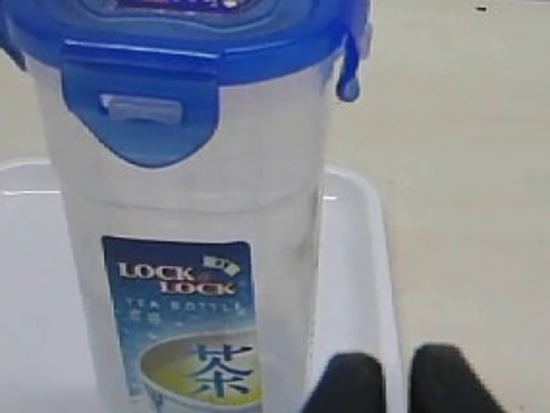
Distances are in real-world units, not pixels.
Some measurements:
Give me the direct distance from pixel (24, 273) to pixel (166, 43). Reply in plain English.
My estimate is 24 cm.
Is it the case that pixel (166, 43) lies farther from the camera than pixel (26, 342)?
No.
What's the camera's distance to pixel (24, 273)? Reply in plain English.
Roughly 42 cm from the viewpoint.
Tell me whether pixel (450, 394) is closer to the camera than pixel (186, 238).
Yes.
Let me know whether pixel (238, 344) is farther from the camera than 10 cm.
Yes.
